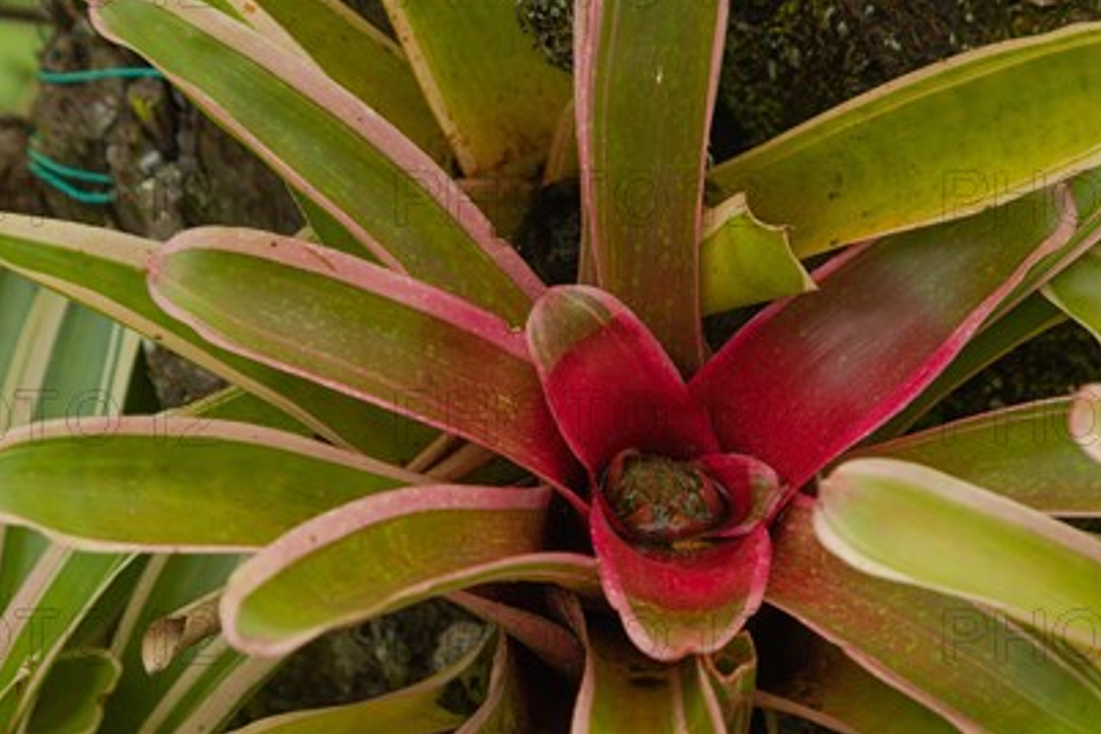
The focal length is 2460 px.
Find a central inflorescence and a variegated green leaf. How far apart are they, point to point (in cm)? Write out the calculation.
Central inflorescence: pixel (661, 497), depth ≈ 102.0 cm
Variegated green leaf: pixel (1094, 488), depth ≈ 99.2 cm
Gap across the image ≈ 17.5 cm
Depth gap = 102.0 − 99.2 = 2.8 cm
Total distance = √(gap across the image² + depth gap²) = √(17.5² + 2.8²) = 17.7 cm
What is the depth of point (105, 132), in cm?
133.6
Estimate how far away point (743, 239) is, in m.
0.98
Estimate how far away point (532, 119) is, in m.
1.16
